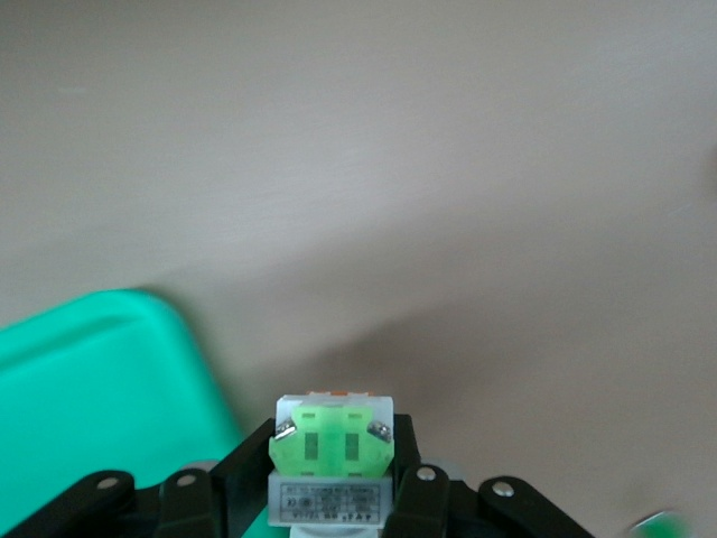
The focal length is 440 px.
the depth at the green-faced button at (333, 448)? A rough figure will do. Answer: About 0.13 m.
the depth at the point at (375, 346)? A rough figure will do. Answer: About 0.29 m.
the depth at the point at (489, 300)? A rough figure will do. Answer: About 0.29 m.
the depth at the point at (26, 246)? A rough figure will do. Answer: About 0.27 m.
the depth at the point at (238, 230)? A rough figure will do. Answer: About 0.28 m.
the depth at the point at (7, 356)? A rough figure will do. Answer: About 0.25 m.
